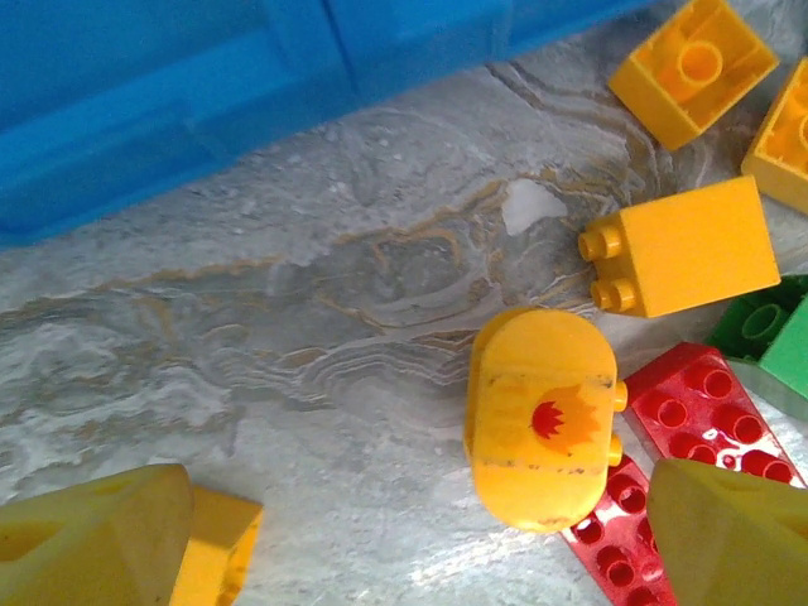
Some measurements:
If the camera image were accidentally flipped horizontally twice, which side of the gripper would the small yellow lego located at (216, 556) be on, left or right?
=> left
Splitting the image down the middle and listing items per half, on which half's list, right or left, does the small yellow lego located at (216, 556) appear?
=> left
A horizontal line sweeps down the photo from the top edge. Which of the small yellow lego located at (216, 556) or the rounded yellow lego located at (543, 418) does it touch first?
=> the rounded yellow lego
